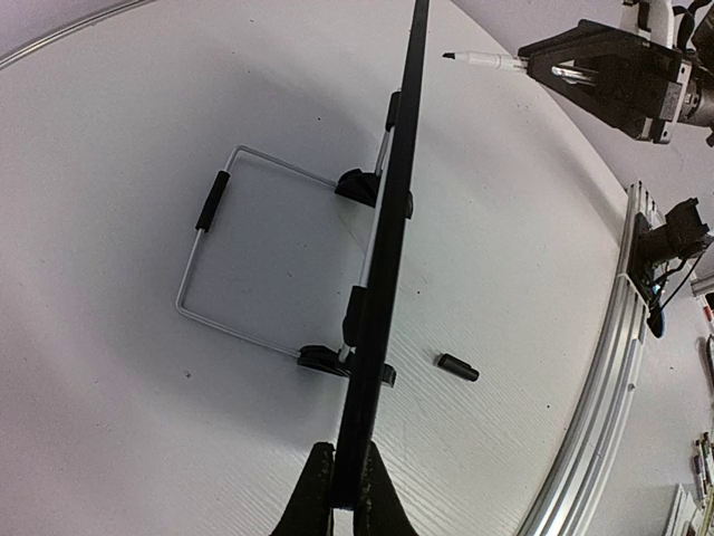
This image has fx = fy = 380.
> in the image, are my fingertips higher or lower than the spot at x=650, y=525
Higher.
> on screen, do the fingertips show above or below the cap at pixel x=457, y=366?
Below.
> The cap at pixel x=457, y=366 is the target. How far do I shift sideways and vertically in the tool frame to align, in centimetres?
9.8cm to the right, then 13.7cm down.
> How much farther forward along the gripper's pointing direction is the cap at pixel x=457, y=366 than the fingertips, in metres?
0.188m.
